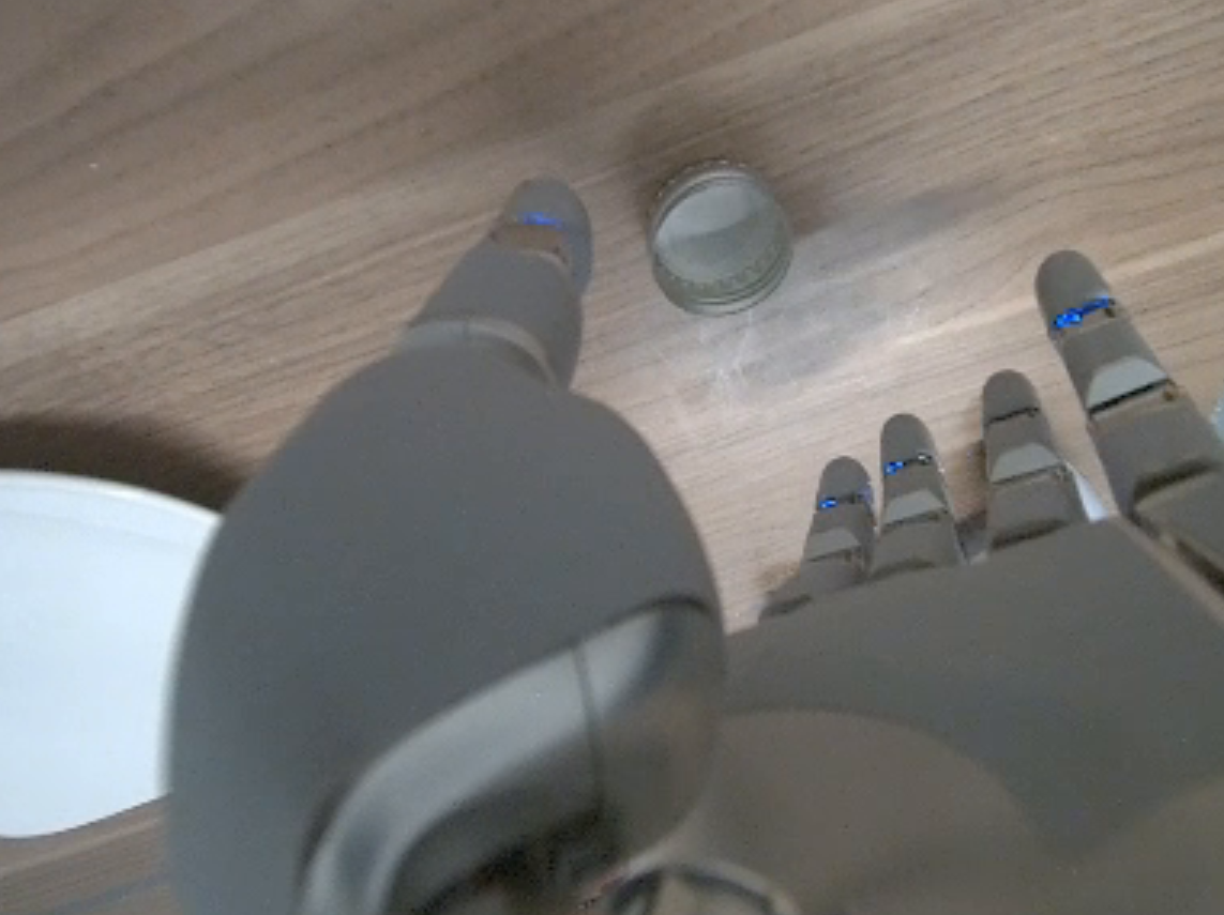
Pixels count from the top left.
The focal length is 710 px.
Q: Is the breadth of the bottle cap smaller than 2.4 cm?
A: nope
